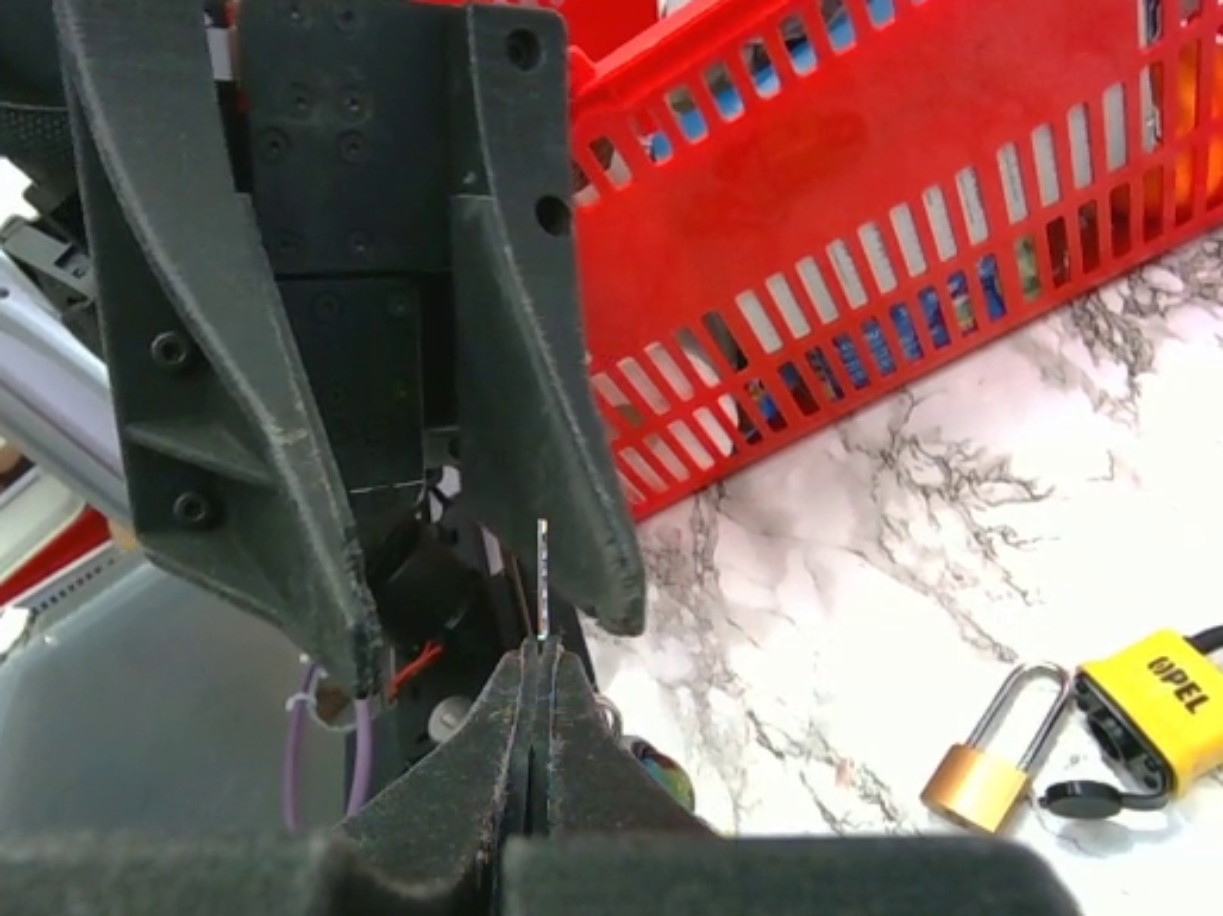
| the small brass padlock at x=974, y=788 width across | 2.6 cm |
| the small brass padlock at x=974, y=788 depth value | 33.4 cm |
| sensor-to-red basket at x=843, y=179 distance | 38.8 cm |
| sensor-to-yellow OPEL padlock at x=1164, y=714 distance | 30.1 cm |
